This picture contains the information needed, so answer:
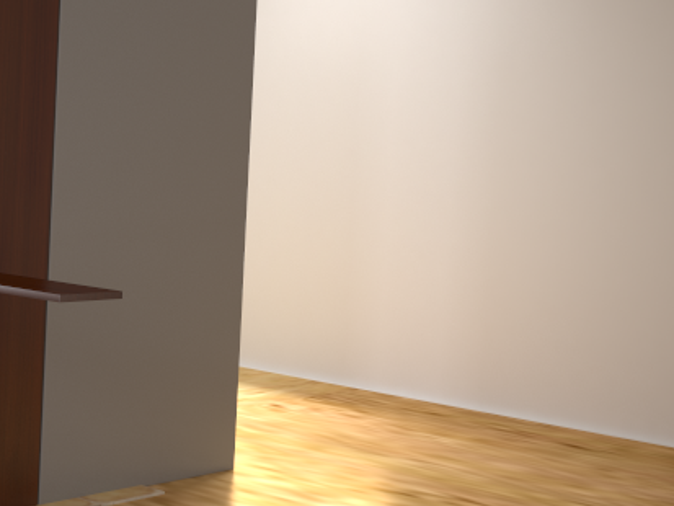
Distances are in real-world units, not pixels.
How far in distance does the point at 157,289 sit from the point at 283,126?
278 centimetres

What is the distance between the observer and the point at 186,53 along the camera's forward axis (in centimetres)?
485

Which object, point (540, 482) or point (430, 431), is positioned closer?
point (540, 482)

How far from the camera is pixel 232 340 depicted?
5157 millimetres

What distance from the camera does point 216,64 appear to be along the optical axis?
497 centimetres

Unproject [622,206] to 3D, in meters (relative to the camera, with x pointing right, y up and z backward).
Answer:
(1.23, 0.20, -6.31)

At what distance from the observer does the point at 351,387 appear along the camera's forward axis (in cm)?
718

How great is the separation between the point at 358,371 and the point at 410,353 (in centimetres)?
34

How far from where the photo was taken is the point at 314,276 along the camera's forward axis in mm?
7385

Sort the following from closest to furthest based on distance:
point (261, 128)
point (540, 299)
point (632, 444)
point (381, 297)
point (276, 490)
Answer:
point (276, 490)
point (632, 444)
point (540, 299)
point (381, 297)
point (261, 128)

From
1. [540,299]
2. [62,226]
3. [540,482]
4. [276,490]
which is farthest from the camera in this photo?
[540,299]

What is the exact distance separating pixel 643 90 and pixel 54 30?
9.37 ft

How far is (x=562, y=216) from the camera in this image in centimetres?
649

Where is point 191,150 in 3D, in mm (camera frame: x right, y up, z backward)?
(-498, 350, -4911)

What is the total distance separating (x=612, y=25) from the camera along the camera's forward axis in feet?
20.7

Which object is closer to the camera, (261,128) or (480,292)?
(480,292)

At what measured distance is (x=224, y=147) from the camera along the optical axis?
5.04 m

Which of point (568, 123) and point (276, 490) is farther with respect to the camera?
point (568, 123)

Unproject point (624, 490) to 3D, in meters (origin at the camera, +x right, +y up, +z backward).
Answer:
(1.03, -0.85, -5.28)

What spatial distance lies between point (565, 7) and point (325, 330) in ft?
6.68

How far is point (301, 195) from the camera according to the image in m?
7.43

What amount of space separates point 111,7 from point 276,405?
2522mm

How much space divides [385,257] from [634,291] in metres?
1.32
